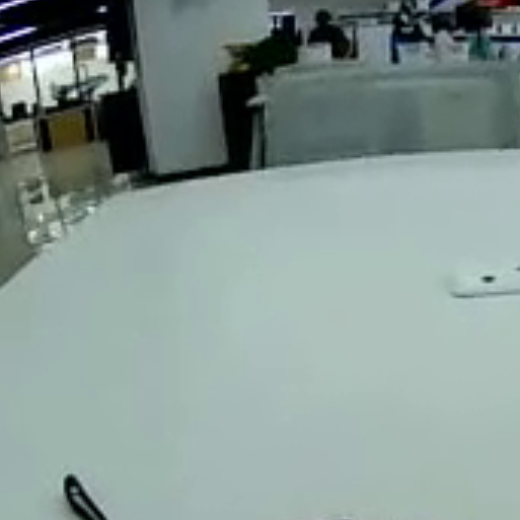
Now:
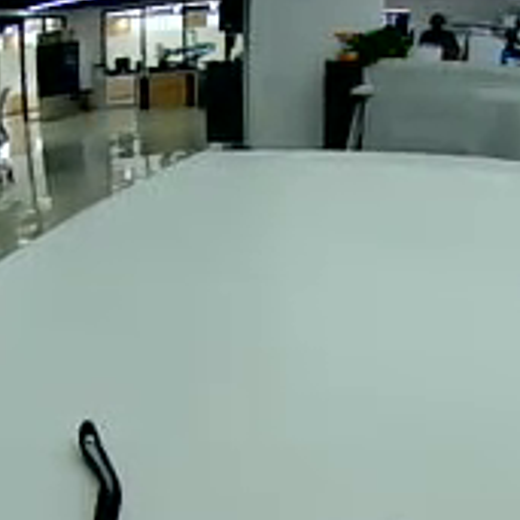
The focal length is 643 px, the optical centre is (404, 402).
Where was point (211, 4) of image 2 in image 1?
[98, 35]
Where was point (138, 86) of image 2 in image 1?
[37, 129]
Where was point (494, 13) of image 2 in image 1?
[378, 1]
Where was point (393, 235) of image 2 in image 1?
[310, 249]
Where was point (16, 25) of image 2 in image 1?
out of view
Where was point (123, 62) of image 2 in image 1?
[19, 107]
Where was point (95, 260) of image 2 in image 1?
[37, 320]
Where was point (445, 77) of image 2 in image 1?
[338, 77]
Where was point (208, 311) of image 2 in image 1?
[153, 353]
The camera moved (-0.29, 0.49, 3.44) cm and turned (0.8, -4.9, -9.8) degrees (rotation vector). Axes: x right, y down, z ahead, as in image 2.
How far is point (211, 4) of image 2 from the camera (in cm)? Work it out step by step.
Same point in image 1: (98, 35)
Lens distortion: too large to triangulate
Depth by eye ≈ 487.3 cm
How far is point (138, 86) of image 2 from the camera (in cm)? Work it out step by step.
Same point in image 1: (37, 129)
Lens distortion: too large to triangulate
Depth by eye ≈ 500.7 cm
